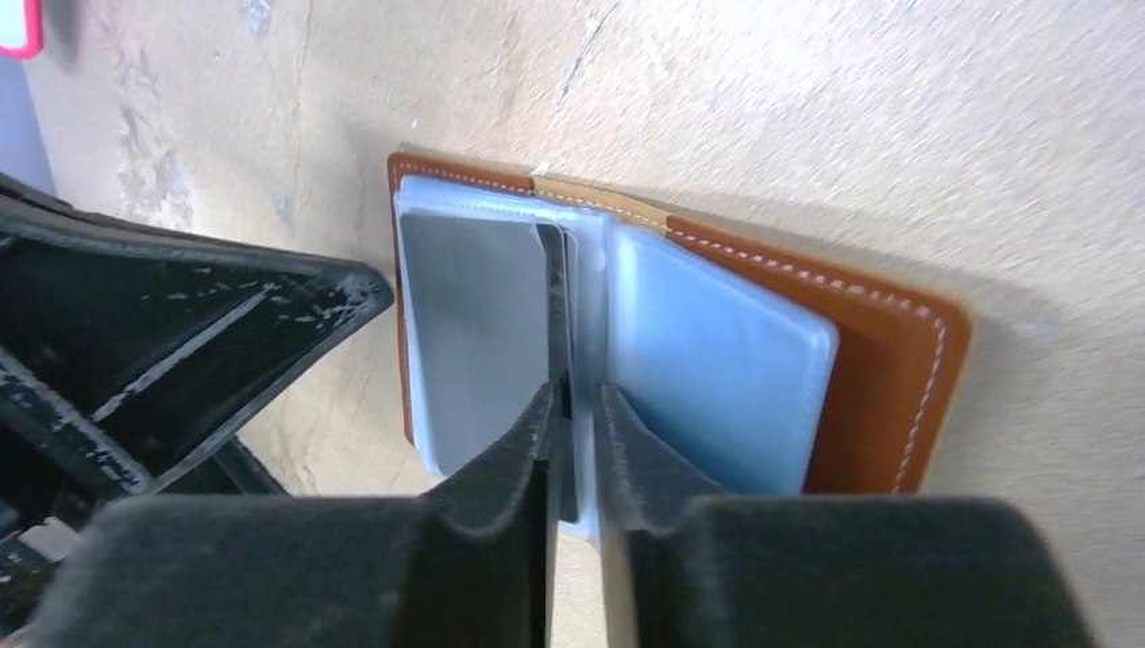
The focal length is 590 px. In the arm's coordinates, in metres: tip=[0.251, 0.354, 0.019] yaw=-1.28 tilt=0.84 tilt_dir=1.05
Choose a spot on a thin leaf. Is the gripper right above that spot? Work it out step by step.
Thin leaf: at (554, 296)
Going straight down, the gripper lands at: (577, 393)
Gap right in the image: about -0.003 m
Gap up in the image: about 0.026 m
Image right, in the arm's axes = (cos(yaw), sin(yaw)) = (cos(-1.28), sin(-1.28)) = (0.287, -0.958)
Image up, in the arm's axes = (-sin(yaw), cos(yaw)) = (0.958, 0.287)
Move = gap right * image right + gap up * image up = -0.003 * (0.287, -0.958) + 0.026 * (0.958, 0.287) = (0.024, 0.010) m
New position = tip + move = (0.251, 0.354) + (0.024, 0.010) = (0.275, 0.364) m
Distance to move = sqrt(0.024^2 + 0.010^2) = 0.026 m
Lined up (within 0.02 m)? 0.026 >= 0.02, so no
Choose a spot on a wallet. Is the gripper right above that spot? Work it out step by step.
Wallet: at (876, 377)
Going straight down, the gripper lands at: (577, 393)
Gap right in the image: about 0.068 m
Gap up in the image: about 0.020 m
Image right, in the arm's axes = (cos(yaw), sin(yaw)) = (cos(-1.28), sin(-1.28)) = (0.287, -0.958)
Image up, in the arm's axes = (-sin(yaw), cos(yaw)) = (0.958, 0.287)
Move = gap right * image right + gap up * image up = 0.068 * (0.287, -0.958) + 0.020 * (0.958, 0.287) = (0.039, -0.059) m
New position = tip + move = (0.251, 0.354) + (0.039, -0.059) = (0.290, 0.295) m
Distance to move = sqrt(0.039^2 + (-0.059)^2) = 0.071 m
Lined up (within 0.02 m)? 0.071 >= 0.02, so no
